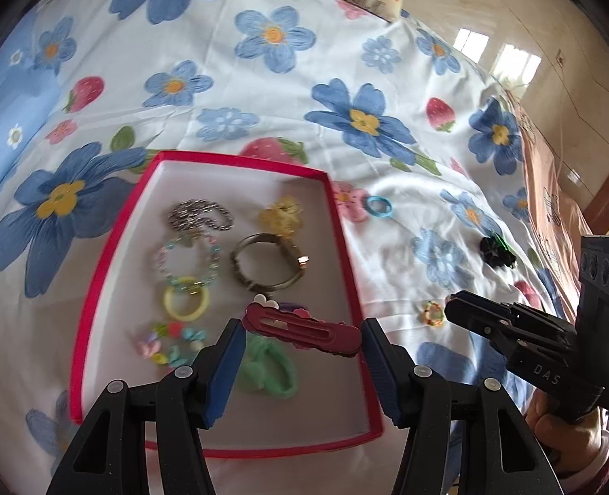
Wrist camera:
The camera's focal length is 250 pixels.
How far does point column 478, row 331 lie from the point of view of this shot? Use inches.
5.6
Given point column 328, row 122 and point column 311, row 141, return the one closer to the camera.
point column 311, row 141
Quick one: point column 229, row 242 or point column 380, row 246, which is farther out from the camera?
point column 380, row 246
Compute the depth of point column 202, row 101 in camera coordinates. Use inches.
15.8
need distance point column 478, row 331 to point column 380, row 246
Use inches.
6.8
